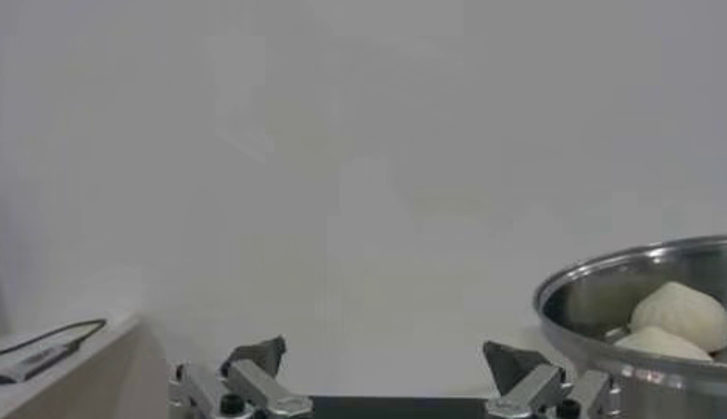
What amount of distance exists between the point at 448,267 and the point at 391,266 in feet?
0.254

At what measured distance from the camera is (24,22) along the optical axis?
0.684 metres

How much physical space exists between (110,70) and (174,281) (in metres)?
0.295

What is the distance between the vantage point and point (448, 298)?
27.27 inches

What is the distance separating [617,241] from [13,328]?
0.852 meters

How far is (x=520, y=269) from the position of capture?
0.683 metres

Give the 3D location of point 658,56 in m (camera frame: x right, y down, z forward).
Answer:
(0.371, -0.192, 0.641)

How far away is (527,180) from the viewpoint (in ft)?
2.193

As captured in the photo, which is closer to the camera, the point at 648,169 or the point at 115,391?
the point at 648,169

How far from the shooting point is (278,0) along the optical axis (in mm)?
664

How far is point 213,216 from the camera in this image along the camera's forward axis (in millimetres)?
696

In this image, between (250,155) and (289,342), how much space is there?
0.860ft

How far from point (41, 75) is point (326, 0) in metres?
0.397

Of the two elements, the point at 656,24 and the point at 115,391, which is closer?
the point at 656,24

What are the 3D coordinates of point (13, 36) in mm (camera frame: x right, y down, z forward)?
(-470, -231, 686)

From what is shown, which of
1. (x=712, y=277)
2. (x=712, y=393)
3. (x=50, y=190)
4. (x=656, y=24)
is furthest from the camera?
(x=50, y=190)

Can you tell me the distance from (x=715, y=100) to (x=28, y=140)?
2.979 ft

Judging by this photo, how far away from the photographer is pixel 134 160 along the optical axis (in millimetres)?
694

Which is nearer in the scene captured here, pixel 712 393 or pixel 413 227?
pixel 712 393

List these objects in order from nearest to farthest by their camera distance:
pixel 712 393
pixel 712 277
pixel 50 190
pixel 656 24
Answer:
1. pixel 712 393
2. pixel 712 277
3. pixel 656 24
4. pixel 50 190

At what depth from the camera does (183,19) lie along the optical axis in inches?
26.48

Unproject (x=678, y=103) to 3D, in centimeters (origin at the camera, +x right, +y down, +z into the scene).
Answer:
(40.1, -13.5, 64.6)

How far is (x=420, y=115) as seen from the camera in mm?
667
